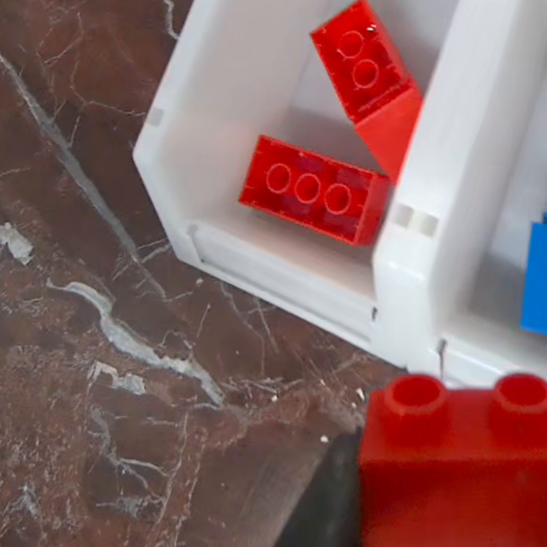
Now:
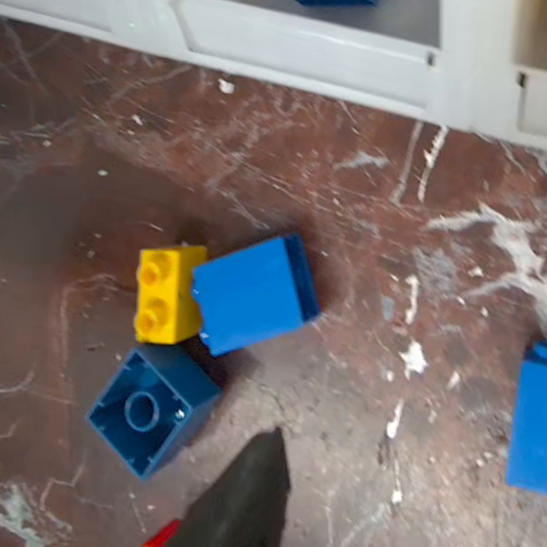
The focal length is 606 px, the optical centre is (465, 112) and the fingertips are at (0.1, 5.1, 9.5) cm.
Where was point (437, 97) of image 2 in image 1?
out of view
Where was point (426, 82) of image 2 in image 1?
out of view
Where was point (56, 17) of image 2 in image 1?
[316, 315]
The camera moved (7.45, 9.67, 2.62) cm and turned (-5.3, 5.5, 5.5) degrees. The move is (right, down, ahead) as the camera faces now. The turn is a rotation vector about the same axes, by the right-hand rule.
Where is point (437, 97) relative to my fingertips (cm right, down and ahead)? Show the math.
Match in image 1: out of view, so can't triangulate
Estimated depth ≈ 19.4 cm
Right of the camera = (x − centre x) × depth ÷ focal length = (437 − 465) × 19.4 ÷ 606 = -0.9 cm
Down from the camera = (y − centre y) × depth ÷ focal length = (97 − 112) × 19.4 ÷ 606 = -0.5 cm
From the fingertips = (right, down, depth) − fingertips = (-0.9, -0.5, 19.4) − (0.1, 5.1, 9.5) = (-1.0, -5.6, 9.9) cm
If I closed now, would that point be between the fingertips? no
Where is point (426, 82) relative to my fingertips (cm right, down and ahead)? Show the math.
Match in image 1: out of view, so can't triangulate
Estimated depth ≈ 19.6 cm
Right of the camera = (x − centre x) × depth ÷ focal length = (426 − 465) × 19.6 ÷ 606 = -1.3 cm
Down from the camera = (y − centre y) × depth ÷ focal length = (82 − 112) × 19.6 ÷ 606 = -1.0 cm
From the fingertips = (right, down, depth) − fingertips = (-1.3, -1.0, 19.6) − (0.1, 5.1, 9.5) = (-1.4, -6.1, 10.1) cm
If I closed now, would that point be between the fingertips? no
